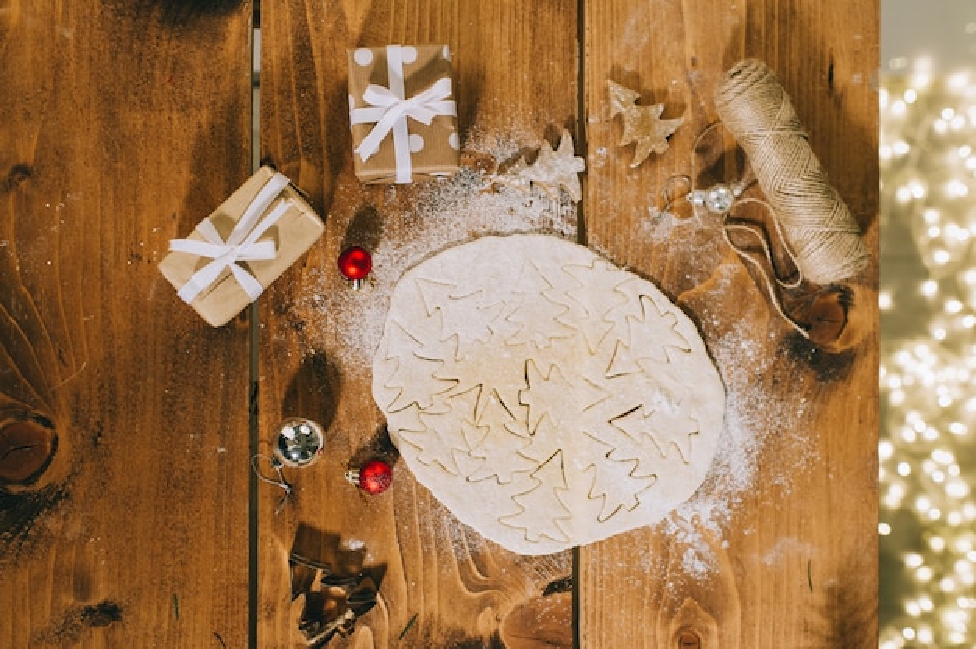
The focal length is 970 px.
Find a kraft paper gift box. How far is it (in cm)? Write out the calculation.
Location: (242, 247)
Edges: (183, 298), (300, 194)
Apparent size = √((300 - 183)² + (298 - 194)²) = 157 px
True size ≈ 12.2 cm
Depth = focal length × true size / apparent size = 970 × 12.2 / 157 = 75.4 cm
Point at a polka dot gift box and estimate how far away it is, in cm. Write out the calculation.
Location: (403, 113)
Edges: (396, 46), (409, 181)
Apparent size = √((409 - 396)² + (181 - 46)²) = 136 px
True size ≈ 10.6 cm
Depth = focal length × true size / apparent size = 970 × 10.6 / 136 = 75.6 cm
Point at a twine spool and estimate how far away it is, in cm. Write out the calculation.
Location: (791, 173)
Edges: (735, 66), (845, 278)
Apparent size = √((845 - 735)² + (278 - 66)²) = 239 px
True size ≈ 18.5 cm
Depth = focal length × true size / apparent size = 970 × 18.5 / 239 = 75.1 cm
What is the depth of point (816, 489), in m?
0.804
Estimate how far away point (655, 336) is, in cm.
79.4
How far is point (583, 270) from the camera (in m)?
0.796
